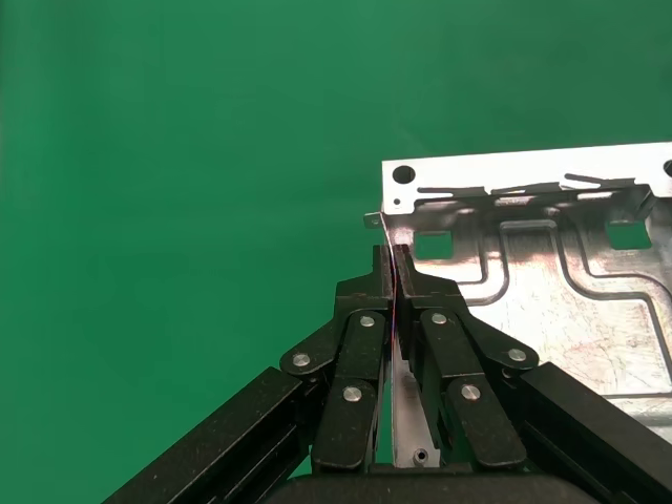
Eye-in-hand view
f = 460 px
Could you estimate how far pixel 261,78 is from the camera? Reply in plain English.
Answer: Approximately 307 millimetres.
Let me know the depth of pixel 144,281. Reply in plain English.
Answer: Its depth is about 306 millimetres.
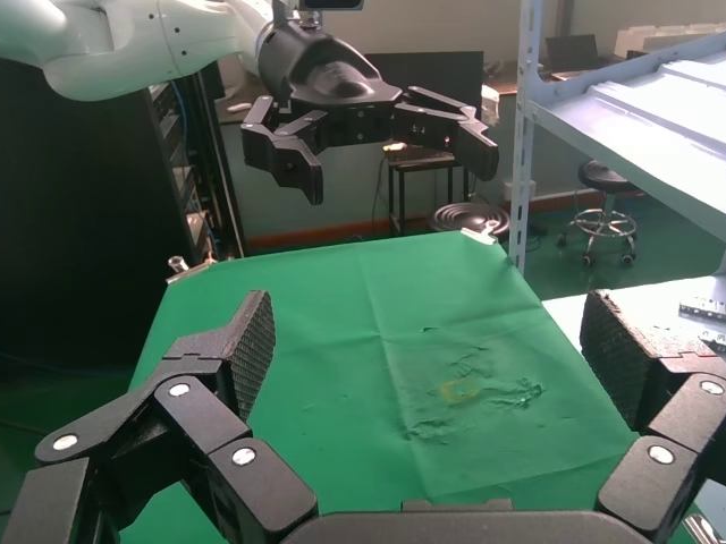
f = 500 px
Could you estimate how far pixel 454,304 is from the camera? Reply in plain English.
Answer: Approximately 743 millimetres.
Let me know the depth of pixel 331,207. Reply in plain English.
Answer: Its depth is about 2675 millimetres.
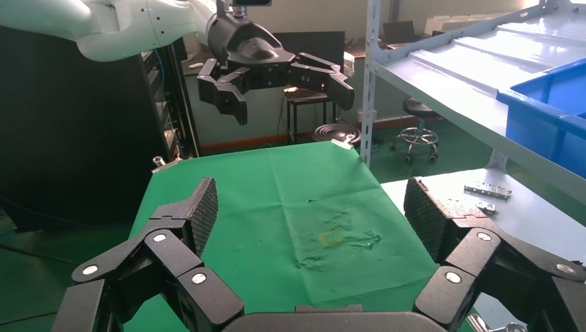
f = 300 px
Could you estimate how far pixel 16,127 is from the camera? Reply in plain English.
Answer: Approximately 1379 millimetres.
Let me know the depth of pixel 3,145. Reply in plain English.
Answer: Its depth is about 1403 millimetres.
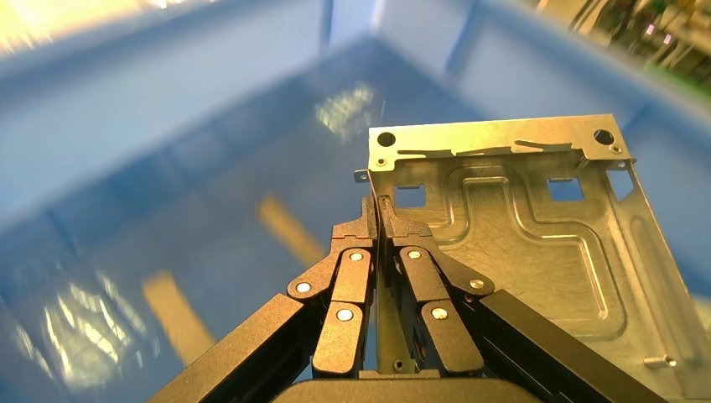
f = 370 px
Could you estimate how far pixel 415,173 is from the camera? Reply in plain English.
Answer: Approximately 171 millimetres.
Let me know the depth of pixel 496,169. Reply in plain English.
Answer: Its depth is about 173 millimetres.
